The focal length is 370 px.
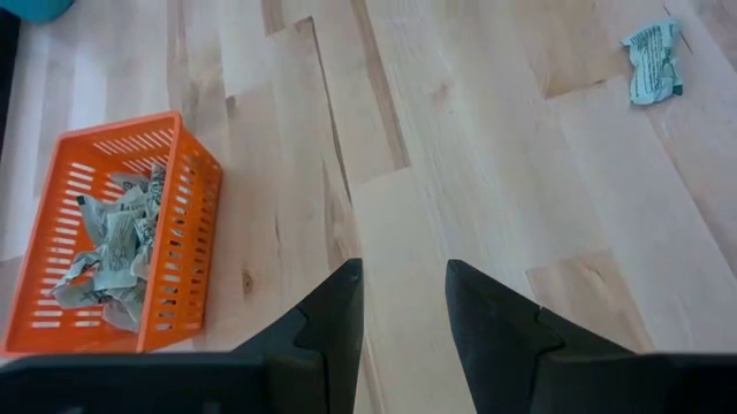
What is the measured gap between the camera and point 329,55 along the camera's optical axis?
28.1cm

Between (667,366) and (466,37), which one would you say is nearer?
(667,366)

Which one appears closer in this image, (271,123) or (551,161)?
(551,161)

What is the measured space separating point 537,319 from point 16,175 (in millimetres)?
483

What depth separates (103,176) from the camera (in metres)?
0.286

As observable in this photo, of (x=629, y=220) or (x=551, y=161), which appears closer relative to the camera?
(x=629, y=220)

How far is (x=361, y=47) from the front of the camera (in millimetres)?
274

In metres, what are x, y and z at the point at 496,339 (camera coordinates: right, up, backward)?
(0.024, -0.025, -0.072)

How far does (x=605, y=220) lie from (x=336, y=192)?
156 mm

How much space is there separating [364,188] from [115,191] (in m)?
0.204

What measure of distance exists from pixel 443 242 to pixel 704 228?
0.125m

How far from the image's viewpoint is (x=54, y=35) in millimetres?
408

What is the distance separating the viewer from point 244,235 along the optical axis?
0.857 ft

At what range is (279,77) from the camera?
0.291 metres

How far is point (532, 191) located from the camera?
0.208 metres

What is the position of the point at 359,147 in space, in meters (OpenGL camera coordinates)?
(-0.008, 0.042, -0.251)

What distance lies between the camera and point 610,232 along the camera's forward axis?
19.1cm
